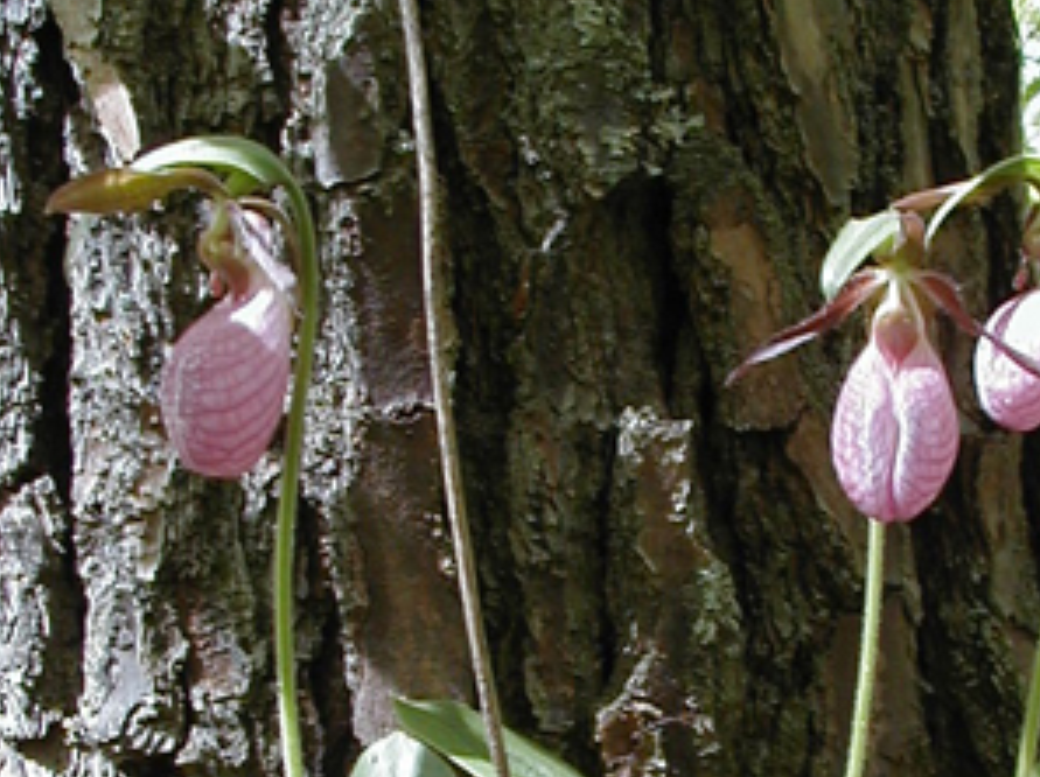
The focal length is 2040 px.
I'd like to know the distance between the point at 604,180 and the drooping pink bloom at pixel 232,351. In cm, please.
Straight line: 13.5 cm.
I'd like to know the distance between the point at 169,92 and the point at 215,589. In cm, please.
Straight line: 13.2 cm.
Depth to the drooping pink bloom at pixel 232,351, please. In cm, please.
Looks like 47.2 cm.
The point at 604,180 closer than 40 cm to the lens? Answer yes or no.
no
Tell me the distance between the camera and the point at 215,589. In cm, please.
Looks like 54.7 cm.
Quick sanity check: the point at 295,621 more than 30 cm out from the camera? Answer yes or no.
yes
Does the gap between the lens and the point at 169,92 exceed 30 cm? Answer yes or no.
yes
